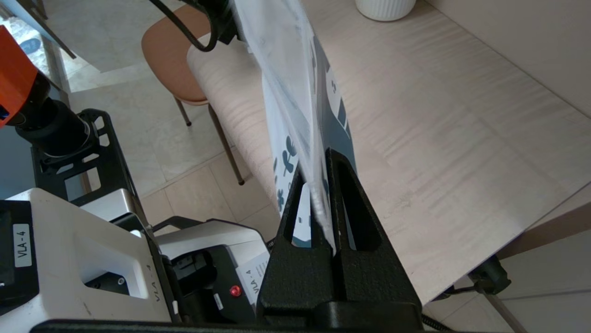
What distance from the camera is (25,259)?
0.787 feet

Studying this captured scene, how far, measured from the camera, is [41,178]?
55.5 centimetres

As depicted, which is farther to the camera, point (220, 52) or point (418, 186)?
point (220, 52)

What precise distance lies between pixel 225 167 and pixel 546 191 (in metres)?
1.110

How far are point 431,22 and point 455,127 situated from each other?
188 millimetres

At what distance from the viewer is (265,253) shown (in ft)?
2.680

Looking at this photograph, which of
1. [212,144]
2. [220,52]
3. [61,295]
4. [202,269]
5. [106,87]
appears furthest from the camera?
[106,87]

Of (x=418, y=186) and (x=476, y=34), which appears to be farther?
(x=476, y=34)

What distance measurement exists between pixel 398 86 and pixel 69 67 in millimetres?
2010

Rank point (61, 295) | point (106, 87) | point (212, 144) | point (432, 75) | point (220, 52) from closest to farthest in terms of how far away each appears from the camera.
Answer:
point (61, 295), point (432, 75), point (220, 52), point (212, 144), point (106, 87)

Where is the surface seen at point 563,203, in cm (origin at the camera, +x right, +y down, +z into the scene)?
(27.0, 3.9, 30.0)

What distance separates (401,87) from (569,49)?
187 mm

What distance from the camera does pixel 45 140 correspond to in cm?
51.0

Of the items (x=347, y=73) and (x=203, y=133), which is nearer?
(x=347, y=73)

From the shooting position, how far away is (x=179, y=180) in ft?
4.127

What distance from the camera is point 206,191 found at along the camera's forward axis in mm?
1215

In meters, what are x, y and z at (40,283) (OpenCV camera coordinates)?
(-0.210, 0.096, 0.239)

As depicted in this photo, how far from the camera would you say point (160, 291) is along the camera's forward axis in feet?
1.495

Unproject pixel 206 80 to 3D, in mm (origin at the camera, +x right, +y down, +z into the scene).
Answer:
(-136, -124, 435)

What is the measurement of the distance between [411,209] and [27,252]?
0.348 metres

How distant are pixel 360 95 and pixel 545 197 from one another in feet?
0.740

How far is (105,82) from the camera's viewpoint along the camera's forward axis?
5.248 feet

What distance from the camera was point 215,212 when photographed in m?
1.167
